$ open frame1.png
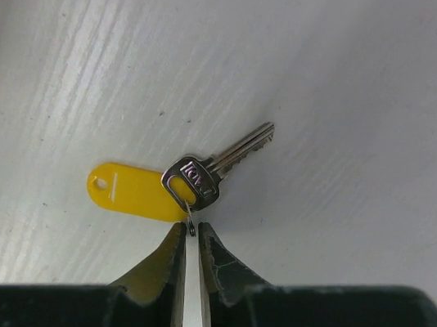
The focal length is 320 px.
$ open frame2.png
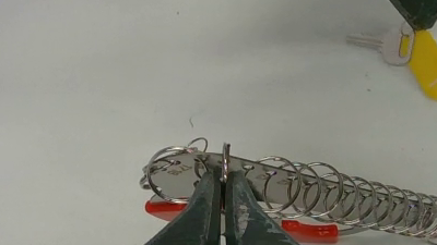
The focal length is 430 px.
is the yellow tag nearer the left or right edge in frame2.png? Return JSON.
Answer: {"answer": "right"}
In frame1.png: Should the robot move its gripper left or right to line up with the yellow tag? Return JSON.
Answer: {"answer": "left"}
